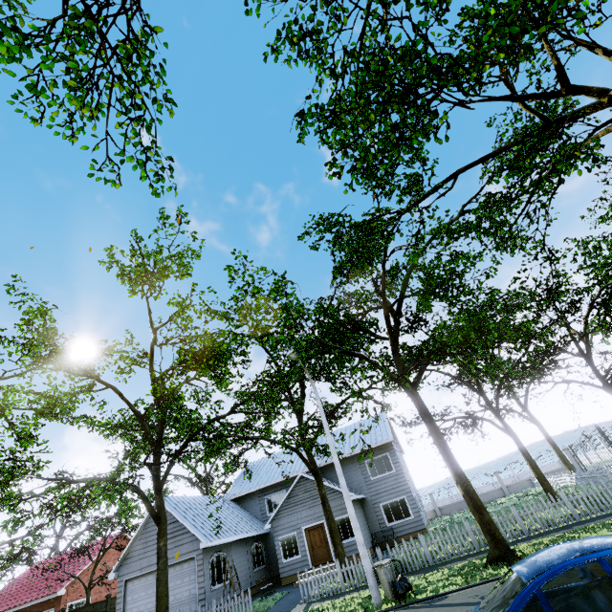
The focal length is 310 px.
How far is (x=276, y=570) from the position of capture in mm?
22812

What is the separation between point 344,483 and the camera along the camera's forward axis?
12.0 m

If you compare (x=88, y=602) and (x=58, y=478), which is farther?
(x=88, y=602)

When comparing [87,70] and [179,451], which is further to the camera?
[179,451]

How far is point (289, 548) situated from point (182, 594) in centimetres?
681

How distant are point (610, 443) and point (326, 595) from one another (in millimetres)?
31370

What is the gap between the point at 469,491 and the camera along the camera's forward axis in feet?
36.8

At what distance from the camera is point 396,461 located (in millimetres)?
23609

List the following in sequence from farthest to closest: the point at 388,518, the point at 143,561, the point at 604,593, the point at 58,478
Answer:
the point at 388,518
the point at 143,561
the point at 58,478
the point at 604,593

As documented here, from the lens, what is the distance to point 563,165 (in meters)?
4.93

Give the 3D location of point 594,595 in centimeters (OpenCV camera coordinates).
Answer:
(399, 401, 424)

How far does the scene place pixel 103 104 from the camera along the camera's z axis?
4684mm

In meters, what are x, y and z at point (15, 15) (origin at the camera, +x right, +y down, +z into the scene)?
(-3.96, -3.96, 4.18)

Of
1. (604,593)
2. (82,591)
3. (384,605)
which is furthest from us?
(82,591)

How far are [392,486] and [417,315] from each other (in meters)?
14.6

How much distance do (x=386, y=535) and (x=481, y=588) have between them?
15.1m

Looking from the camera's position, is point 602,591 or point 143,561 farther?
point 143,561

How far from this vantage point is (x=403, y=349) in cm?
1725

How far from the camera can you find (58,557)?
1141 inches

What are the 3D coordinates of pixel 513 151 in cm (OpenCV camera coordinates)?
(897, -666, 1320)

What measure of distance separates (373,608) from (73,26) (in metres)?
15.5

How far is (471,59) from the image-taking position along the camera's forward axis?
4.23m

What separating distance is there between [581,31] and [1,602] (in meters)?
44.2
